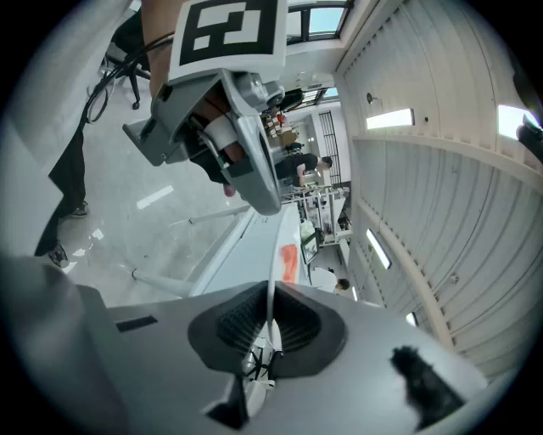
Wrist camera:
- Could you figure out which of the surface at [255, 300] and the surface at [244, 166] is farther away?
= surface at [244, 166]
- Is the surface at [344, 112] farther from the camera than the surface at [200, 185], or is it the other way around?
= surface at [344, 112]
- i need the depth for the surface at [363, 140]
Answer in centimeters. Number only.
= 241
